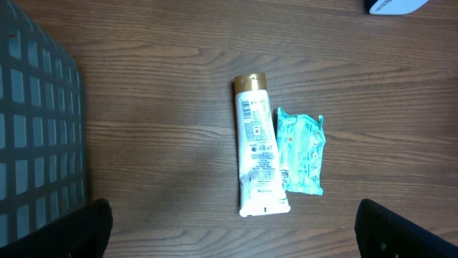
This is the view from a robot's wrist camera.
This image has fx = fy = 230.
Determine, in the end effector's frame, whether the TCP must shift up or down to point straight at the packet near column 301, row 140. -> down
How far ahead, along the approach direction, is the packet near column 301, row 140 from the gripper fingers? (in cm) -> 24.2
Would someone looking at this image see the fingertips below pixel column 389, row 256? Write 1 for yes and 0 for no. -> 0
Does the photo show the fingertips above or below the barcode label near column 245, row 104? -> below
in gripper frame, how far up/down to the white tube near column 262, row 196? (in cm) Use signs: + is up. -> -16.4
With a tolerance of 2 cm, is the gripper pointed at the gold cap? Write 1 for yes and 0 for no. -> 0
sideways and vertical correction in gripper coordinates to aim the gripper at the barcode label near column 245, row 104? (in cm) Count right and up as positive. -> (2.3, -4.1)
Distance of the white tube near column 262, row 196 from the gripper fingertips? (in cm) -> 25.7
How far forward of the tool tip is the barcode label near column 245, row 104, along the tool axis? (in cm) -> 24.3
